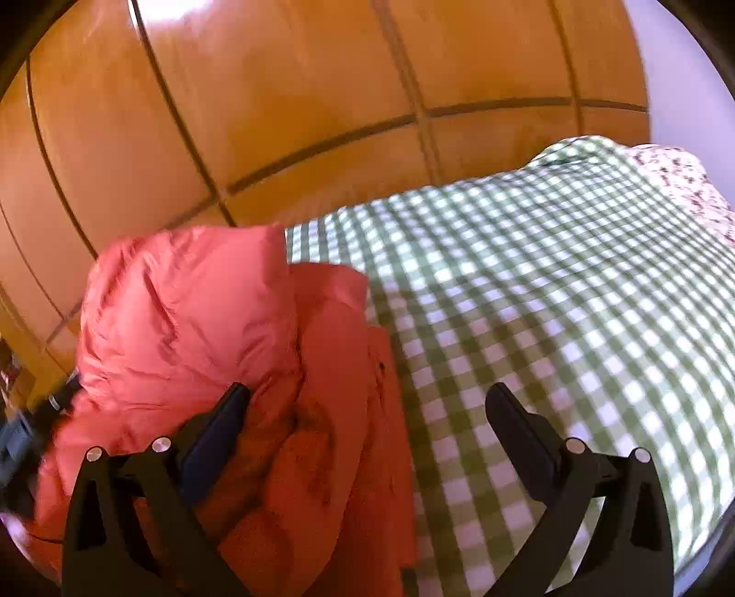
Q: Which sits further from the lens, pixel 203,494 or pixel 209,198? Reply in plain English.
A: The farther one is pixel 209,198.
Q: From the camera, how far is pixel 502,312? Reply in plain English.
A: Estimated at 22.6 centimeters.
Q: Estimate depth: the orange wooden panelled wall seen at 285,92. Reply in plain English.
A: 34.4 centimeters, roughly.
Q: how far behind pixel 491,526, depth-wise, is pixel 511,103? Reply in plain English.
A: 27.7 centimeters, approximately.
Q: From this vantage point, how far off is pixel 532,183? Reply in plain English.
A: It's about 39.0 centimeters away.
Q: Camera distance of pixel 570,350? Reply in plain English.
A: 17.2 centimeters or so.
Q: What's the length of the vector from the orange wooden panelled wall seen at 285,92 to pixel 502,312? Reply in plain English.
A: I get 44.8 centimeters.
Q: Not the pixel distance, the real one: how far is pixel 532,183 from pixel 491,526? Reply in plain English.
A: About 48.2 centimeters, straight-line.
